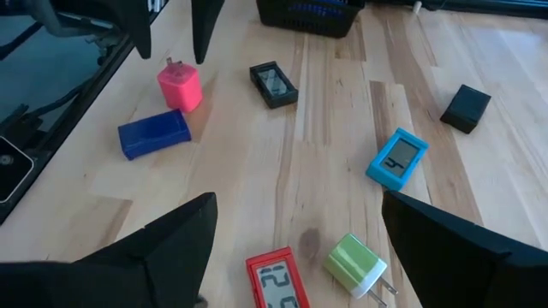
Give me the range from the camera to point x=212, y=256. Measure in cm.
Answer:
It's about 21.9 cm away.
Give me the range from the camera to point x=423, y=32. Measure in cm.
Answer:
It's about 43.5 cm away.
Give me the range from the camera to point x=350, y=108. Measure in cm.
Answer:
It's about 32.5 cm away.
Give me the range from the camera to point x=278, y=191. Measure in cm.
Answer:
It's about 25.6 cm away.
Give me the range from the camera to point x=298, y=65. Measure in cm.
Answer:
It's about 36.9 cm away.
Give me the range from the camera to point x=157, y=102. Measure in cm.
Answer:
It's about 31.6 cm away.
